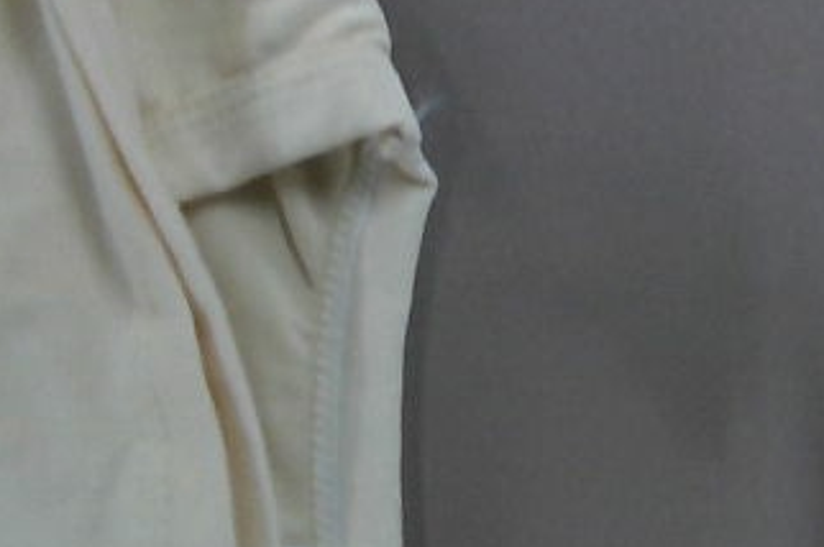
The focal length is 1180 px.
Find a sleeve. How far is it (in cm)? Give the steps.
Position in the image: (275, 108)
Opposite edges: (149, 136), (394, 74)
Size in pixels = √((394 - 149)² + (136 - 74)²) = 253 px
Real size ≈ 4.8 cm
Depth = focal length · real size / size in pixels = 1180 · 4.8 / 253 = 22.4 cm
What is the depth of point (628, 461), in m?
0.22
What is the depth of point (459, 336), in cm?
22.2
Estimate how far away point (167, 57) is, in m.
0.22
